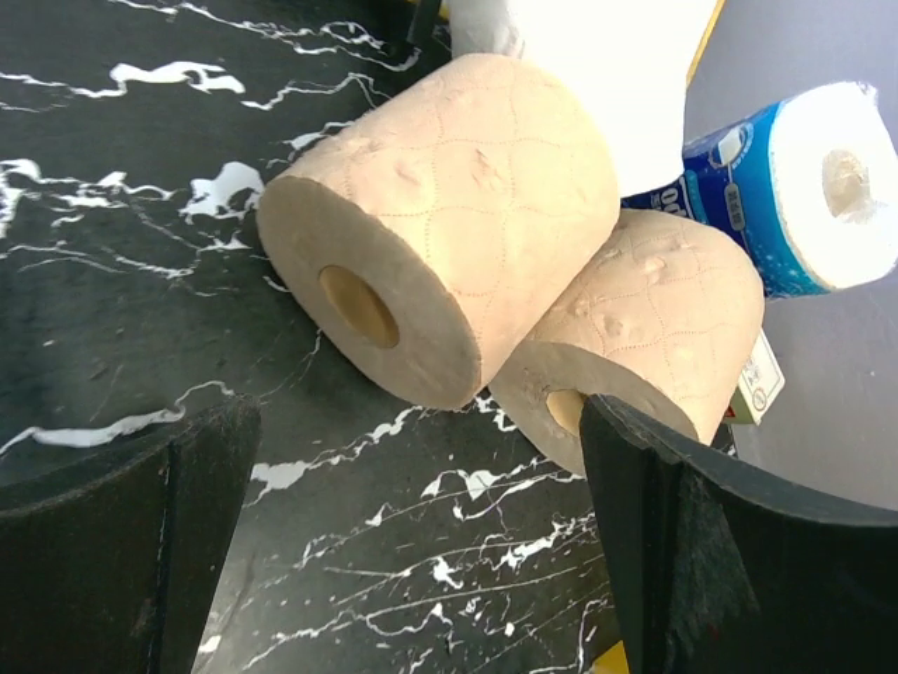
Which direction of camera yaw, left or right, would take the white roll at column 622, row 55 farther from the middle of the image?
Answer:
Left
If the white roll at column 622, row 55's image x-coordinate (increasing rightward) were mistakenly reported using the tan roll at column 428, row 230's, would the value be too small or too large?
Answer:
Too small
